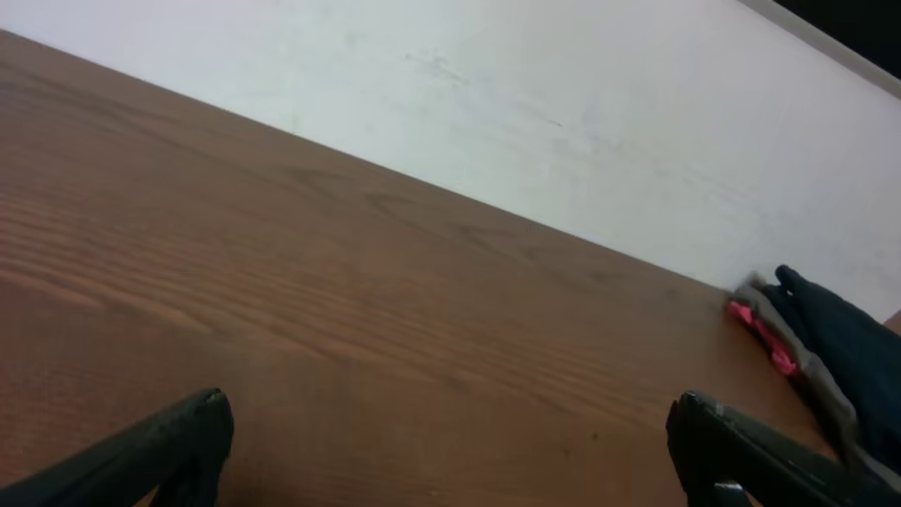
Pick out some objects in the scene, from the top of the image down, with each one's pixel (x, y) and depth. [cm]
1. dark folded cloth: [787, 337]; 61.5 cm
2. dark folded cloth: [862, 355]; 58.5 cm

